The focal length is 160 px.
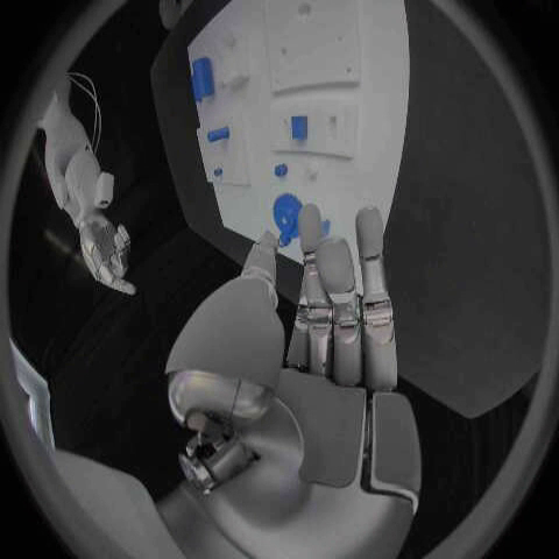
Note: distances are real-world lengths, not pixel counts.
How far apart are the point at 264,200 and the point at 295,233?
0.258ft

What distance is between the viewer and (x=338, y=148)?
0.14 metres

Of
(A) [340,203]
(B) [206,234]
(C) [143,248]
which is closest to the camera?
(A) [340,203]

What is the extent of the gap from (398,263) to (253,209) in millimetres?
267

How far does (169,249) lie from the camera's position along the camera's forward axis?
3.785 ft

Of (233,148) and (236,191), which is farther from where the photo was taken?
(236,191)

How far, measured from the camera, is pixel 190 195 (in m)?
0.46

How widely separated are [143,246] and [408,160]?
1575 mm

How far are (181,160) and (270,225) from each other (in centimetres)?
38.9

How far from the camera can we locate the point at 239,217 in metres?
0.34

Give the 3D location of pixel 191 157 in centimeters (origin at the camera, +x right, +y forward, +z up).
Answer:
(-25.3, 34.5, 27.4)

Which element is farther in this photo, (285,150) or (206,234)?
(206,234)

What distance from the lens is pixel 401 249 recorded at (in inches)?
6.53

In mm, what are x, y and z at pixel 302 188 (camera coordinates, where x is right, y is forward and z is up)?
(29, 211, 106)

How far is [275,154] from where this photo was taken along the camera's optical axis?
0.667ft

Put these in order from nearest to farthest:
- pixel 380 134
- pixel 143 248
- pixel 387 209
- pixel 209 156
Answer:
pixel 380 134
pixel 387 209
pixel 209 156
pixel 143 248

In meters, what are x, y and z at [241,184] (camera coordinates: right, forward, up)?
(-0.078, 0.278, 0.148)

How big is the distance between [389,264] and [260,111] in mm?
254

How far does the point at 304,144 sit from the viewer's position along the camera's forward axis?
0.542 ft

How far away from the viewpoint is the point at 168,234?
116.6cm

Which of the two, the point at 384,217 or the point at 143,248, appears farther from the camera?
the point at 143,248

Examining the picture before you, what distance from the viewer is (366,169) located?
0.471ft

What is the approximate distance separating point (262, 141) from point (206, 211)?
12.54 inches
